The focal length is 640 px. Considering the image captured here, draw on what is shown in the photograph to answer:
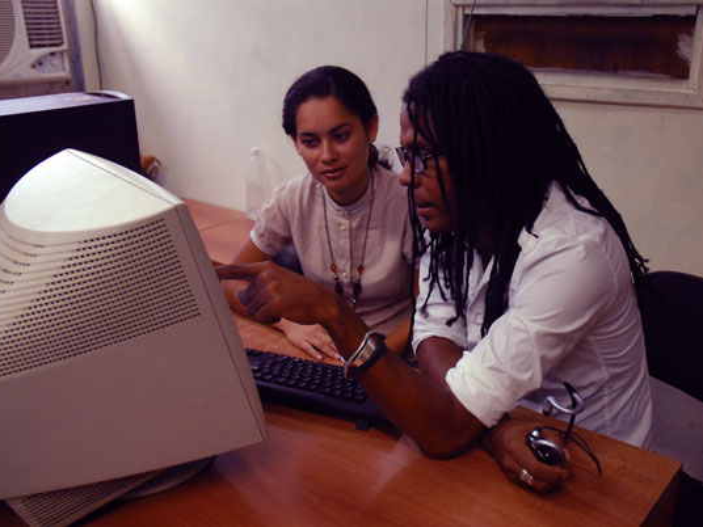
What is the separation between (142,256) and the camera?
668 millimetres

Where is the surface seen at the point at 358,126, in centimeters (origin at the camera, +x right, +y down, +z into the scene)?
(2, -32, 147)

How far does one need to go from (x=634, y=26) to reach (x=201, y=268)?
1.30 m

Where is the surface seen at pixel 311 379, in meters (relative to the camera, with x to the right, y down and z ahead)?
(-0.06, 0.19, 1.03)

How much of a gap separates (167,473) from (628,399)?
2.35 ft

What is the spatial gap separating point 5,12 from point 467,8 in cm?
175

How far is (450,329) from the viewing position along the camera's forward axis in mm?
1173

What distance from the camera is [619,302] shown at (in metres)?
0.95

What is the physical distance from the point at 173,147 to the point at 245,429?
2.10 metres

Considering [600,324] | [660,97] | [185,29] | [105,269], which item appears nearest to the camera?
[105,269]

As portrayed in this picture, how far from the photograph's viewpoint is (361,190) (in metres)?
1.55

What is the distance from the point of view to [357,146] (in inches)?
58.0

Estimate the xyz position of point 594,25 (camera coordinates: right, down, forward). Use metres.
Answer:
(0.60, -0.59, 1.57)

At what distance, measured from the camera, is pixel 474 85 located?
98 centimetres

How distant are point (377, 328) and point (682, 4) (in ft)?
3.33

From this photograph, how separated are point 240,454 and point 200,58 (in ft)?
6.30

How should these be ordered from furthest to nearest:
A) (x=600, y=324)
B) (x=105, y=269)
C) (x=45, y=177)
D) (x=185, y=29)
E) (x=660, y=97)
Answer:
1. (x=185, y=29)
2. (x=660, y=97)
3. (x=600, y=324)
4. (x=45, y=177)
5. (x=105, y=269)

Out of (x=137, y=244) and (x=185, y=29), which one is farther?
(x=185, y=29)

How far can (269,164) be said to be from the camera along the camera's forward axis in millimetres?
2354

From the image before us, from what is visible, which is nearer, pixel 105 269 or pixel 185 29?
pixel 105 269

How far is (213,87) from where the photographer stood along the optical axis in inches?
96.1

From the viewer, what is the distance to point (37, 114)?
1254 mm

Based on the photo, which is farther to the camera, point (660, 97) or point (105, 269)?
point (660, 97)
